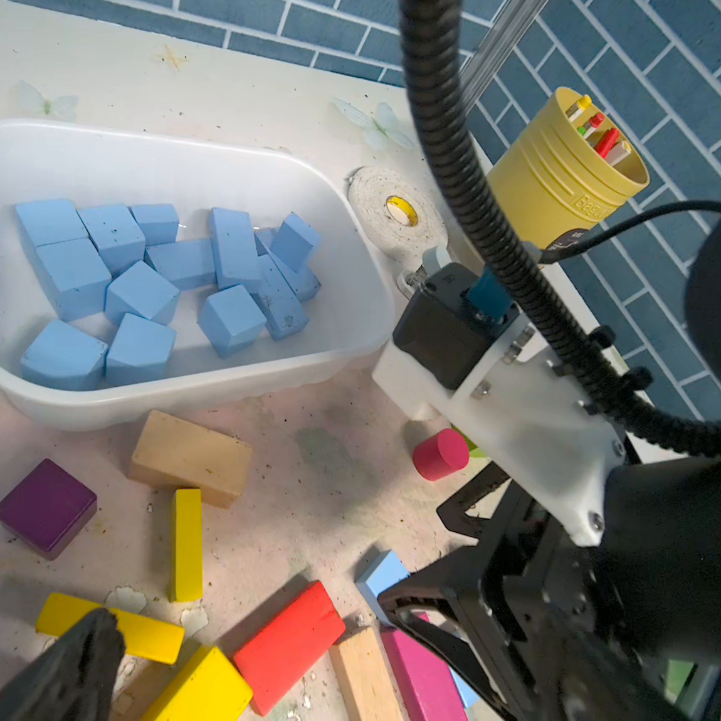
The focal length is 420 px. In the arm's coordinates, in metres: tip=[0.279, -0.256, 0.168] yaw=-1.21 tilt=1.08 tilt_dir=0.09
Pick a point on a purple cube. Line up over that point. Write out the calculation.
Purple cube: at (49, 505)
Where the gripper would land: (186, 631)
Error right in the image ≈ -0.073 m
Error up in the image ≈ 0.045 m
Image right, in the arm's axes = (cos(yaw), sin(yaw)) = (cos(-1.21), sin(-1.21)) = (0.353, -0.936)
Image up, in the arm's axes = (-sin(yaw), cos(yaw)) = (0.936, 0.353)
Move = error right * image right + error up * image up = -0.073 * (0.353, -0.936) + 0.045 * (0.936, 0.353) = (0.016, 0.084) m
Goal = tip + move = (0.279, -0.256) + (0.016, 0.084) = (0.295, -0.172) m
Length of the move = sqrt(0.016^2 + 0.084^2) = 0.086 m
Lined up before the move (within 0.02 m)? 0.086 >= 0.02, so no
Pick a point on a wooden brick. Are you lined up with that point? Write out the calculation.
Wooden brick: at (183, 456)
Where the gripper would land: (186, 631)
Error right in the image ≈ -0.019 m
Error up in the image ≈ 0.074 m
Image right, in the arm's axes = (cos(yaw), sin(yaw)) = (cos(-1.21), sin(-1.21)) = (0.353, -0.936)
Image up, in the arm's axes = (-sin(yaw), cos(yaw)) = (0.936, 0.353)
Move = error right * image right + error up * image up = -0.019 * (0.353, -0.936) + 0.074 * (0.936, 0.353) = (0.063, 0.044) m
Goal = tip + move = (0.279, -0.256) + (0.063, 0.044) = (0.342, -0.212) m
Length of the move = sqrt(0.063^2 + 0.044^2) = 0.077 m
Lined up (within 0.02 m)? 0.077 >= 0.02, so no
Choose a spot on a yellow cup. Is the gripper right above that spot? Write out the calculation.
Yellow cup: at (555, 186)
Where the gripper would land: (186, 631)
Error right in the image ≈ 0.248 m
Error up in the image ≈ 0.320 m
Image right, in the arm's axes = (cos(yaw), sin(yaw)) = (cos(-1.21), sin(-1.21)) = (0.353, -0.936)
Image up, in the arm's axes = (-sin(yaw), cos(yaw)) = (0.936, 0.353)
Move = error right * image right + error up * image up = 0.248 * (0.353, -0.936) + 0.320 * (0.936, 0.353) = (0.387, -0.119) m
Goal = tip + move = (0.279, -0.256) + (0.387, -0.119) = (0.666, -0.375) m
Length of the move = sqrt(0.387^2 + (-0.119)^2) = 0.405 m
Lined up (within 0.02 m)? 0.405 >= 0.02, so no
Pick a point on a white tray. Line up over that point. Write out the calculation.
White tray: at (7, 163)
Where the gripper would land: (186, 631)
Error right in the image ≈ -0.139 m
Error up in the image ≈ 0.205 m
Image right, in the arm's axes = (cos(yaw), sin(yaw)) = (cos(-1.21), sin(-1.21)) = (0.353, -0.936)
Image up, in the arm's axes = (-sin(yaw), cos(yaw)) = (0.936, 0.353)
Move = error right * image right + error up * image up = -0.139 * (0.353, -0.936) + 0.205 * (0.936, 0.353) = (0.143, 0.202) m
Goal = tip + move = (0.279, -0.256) + (0.143, 0.202) = (0.422, -0.054) m
Length of the move = sqrt(0.143^2 + 0.202^2) = 0.247 m
Lined up before the move (within 0.02 m)? 0.247 >= 0.02, so no
